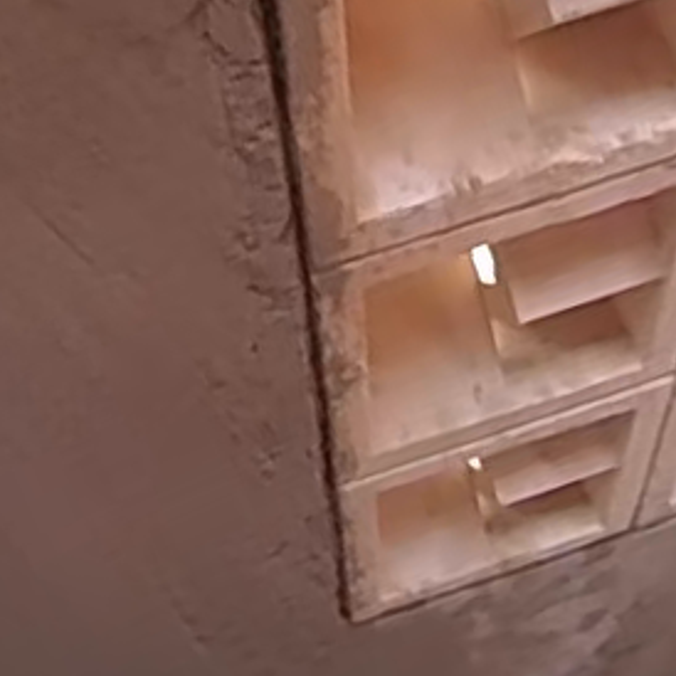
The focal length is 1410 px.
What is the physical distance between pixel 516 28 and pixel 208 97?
0.473 ft

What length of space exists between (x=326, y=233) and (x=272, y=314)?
0.051 m

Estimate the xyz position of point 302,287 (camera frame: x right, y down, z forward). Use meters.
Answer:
(-0.015, -0.021, 0.592)

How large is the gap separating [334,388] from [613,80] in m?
0.188

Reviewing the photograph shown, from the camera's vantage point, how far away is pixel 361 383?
68.4cm

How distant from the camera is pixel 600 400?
766 millimetres

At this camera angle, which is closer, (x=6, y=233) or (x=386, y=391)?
(x=6, y=233)

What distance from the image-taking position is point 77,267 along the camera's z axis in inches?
20.93

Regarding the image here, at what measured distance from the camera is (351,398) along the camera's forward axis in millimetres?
685

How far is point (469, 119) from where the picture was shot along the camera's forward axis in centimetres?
56.3

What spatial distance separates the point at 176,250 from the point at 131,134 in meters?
0.070

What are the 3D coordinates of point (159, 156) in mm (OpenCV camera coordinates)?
(-63, -64, 500)

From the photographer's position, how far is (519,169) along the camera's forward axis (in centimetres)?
57.8

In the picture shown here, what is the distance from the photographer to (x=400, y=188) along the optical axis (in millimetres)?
564

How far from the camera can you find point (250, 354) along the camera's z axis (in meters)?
0.617

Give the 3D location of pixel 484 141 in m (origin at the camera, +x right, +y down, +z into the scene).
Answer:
(0.059, -0.079, 0.569)

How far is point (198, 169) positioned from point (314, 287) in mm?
101

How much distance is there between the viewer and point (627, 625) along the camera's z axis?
106.9 cm

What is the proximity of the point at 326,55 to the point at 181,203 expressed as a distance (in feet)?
0.268

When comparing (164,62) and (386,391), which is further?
(386,391)
